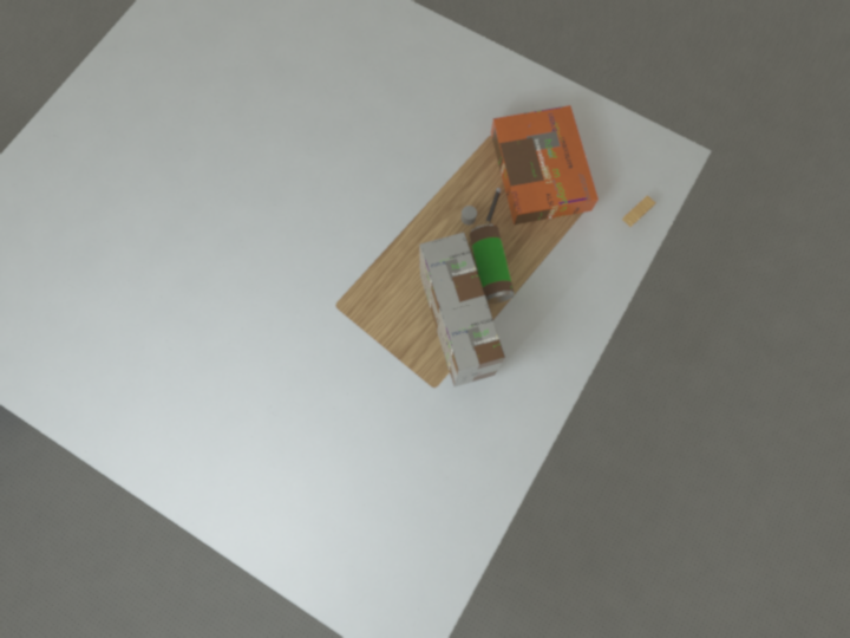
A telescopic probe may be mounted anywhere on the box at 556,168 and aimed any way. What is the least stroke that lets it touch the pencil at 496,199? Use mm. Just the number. 7
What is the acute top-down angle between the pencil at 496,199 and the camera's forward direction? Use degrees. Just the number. 18
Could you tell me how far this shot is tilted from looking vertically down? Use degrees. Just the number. 16
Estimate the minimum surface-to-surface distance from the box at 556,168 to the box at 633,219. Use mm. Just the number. 57
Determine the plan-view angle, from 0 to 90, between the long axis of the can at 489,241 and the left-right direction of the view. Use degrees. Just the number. 79
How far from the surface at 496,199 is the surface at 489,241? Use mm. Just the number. 114
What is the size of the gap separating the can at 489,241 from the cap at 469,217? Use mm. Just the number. 24
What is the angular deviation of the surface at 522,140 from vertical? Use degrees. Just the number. 90
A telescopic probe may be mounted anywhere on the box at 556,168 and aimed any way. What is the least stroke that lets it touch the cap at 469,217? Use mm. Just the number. 65
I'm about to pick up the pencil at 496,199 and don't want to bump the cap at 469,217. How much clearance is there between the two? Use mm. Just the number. 19
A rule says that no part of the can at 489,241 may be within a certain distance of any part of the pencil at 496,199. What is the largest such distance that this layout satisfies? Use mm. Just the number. 7
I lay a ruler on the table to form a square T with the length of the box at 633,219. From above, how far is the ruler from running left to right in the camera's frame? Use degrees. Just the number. 47
